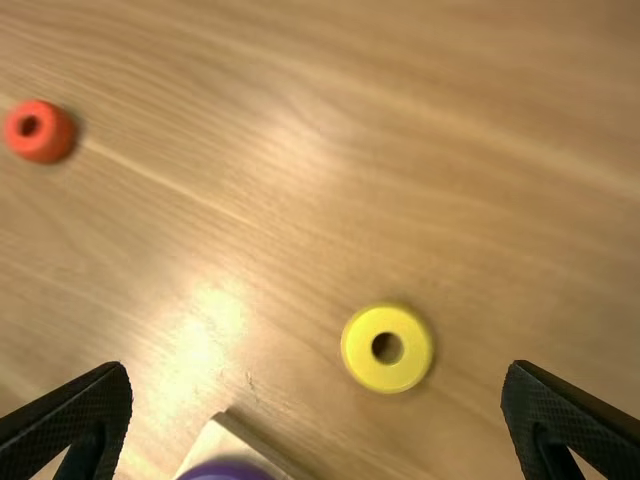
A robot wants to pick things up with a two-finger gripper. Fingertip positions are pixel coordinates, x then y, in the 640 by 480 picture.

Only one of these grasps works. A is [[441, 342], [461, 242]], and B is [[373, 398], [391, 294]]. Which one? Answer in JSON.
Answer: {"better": "B", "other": "finger_hits_object"}

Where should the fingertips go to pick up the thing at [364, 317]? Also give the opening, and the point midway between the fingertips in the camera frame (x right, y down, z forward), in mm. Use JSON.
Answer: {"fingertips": [[328, 369], [443, 321]], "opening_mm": 70, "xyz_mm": [41, 59, 219]}

